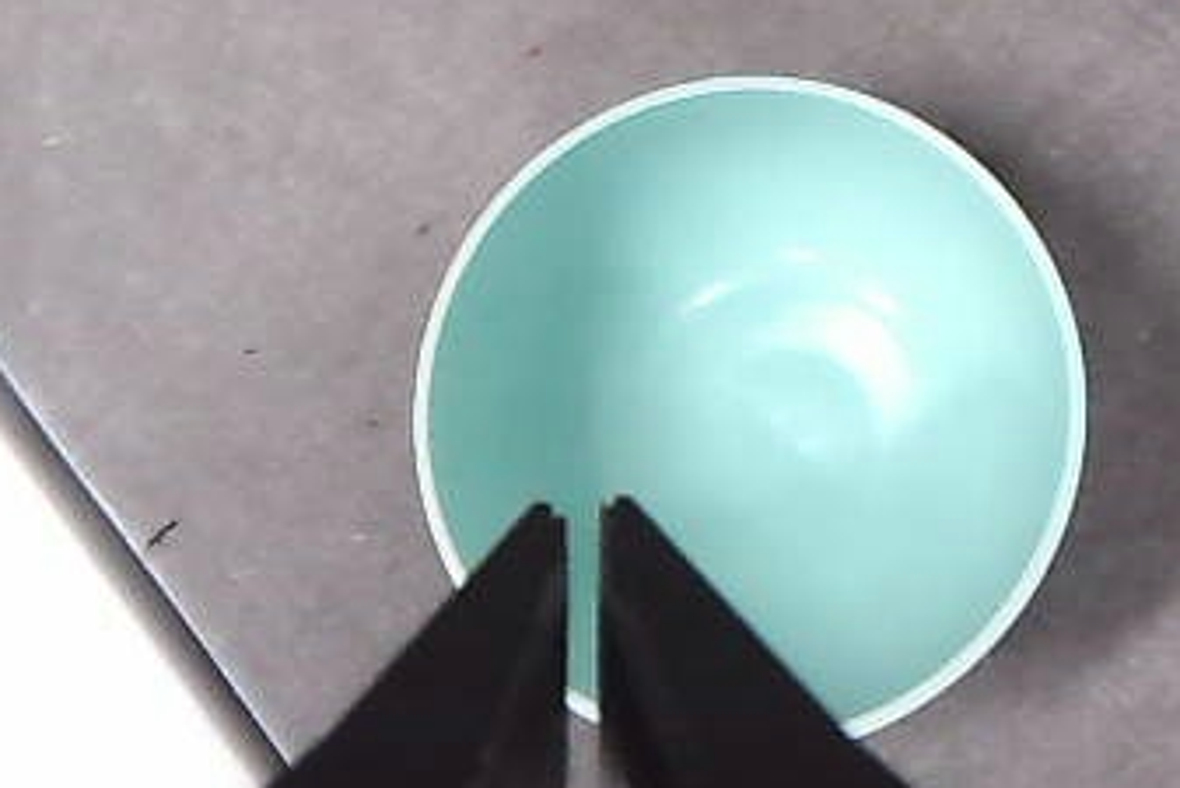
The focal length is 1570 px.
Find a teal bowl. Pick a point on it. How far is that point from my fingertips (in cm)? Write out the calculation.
Where the fingertips would meet: pixel (586, 556), depth ~ 12.3 cm
Teal bowl: pixel (751, 306), depth ~ 33.8 cm
Forward = object depth - fingertip depth = 33.8 - 12.3 = 21.5 cm
Right of the fingertips ~ 3.7 cm
Down from the fingertips ~ -0.2 cm
Distance = sqrt(forward**2 + right**2 + down**2) = sqrt(21.5**2 + 3.7**2 + (-0.2)**2) = 21.8 cm
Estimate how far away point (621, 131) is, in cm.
32.1
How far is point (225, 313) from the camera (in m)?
0.38
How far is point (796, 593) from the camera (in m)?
0.32
